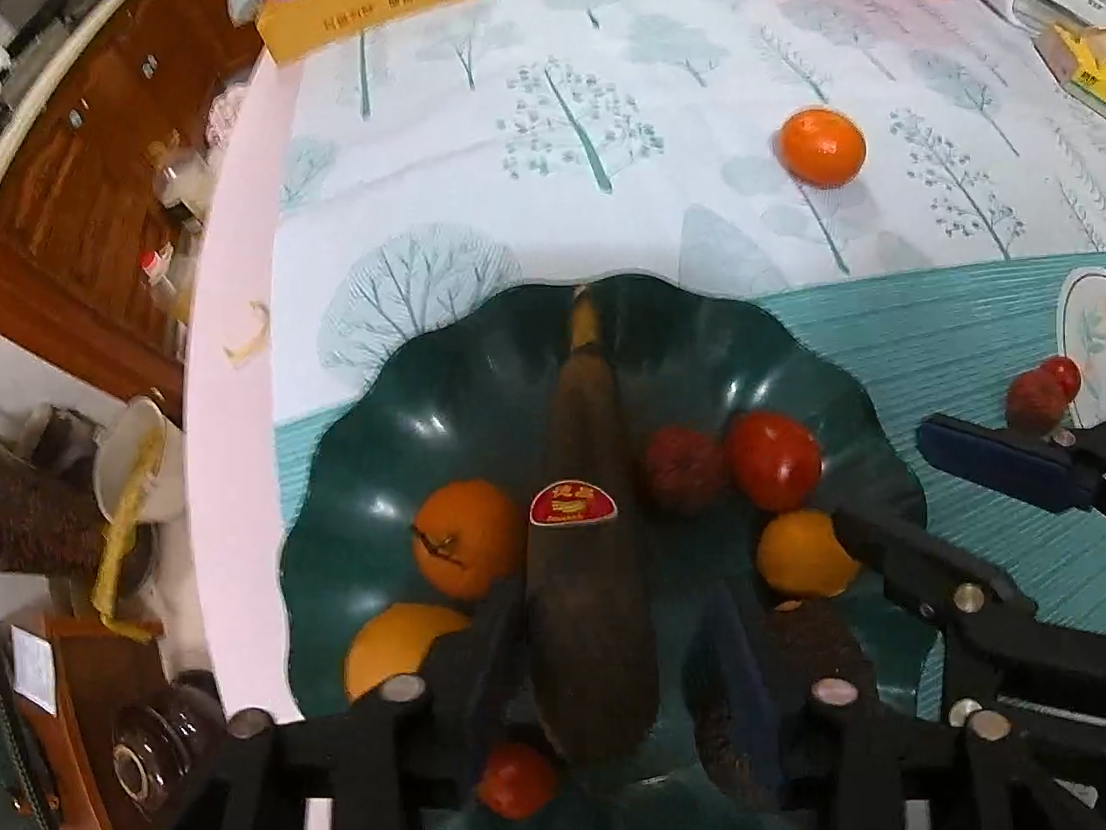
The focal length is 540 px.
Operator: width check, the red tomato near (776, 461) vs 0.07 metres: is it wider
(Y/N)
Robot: N
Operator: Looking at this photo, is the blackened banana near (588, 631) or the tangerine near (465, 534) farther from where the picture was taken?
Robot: the tangerine
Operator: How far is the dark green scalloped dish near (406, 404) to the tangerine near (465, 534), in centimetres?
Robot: 6.0 centimetres
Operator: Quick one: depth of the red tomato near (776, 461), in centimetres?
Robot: 17.6 centimetres
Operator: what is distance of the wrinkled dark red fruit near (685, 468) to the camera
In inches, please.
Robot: 6.8 inches
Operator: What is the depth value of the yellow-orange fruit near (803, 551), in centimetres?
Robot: 16.7 centimetres
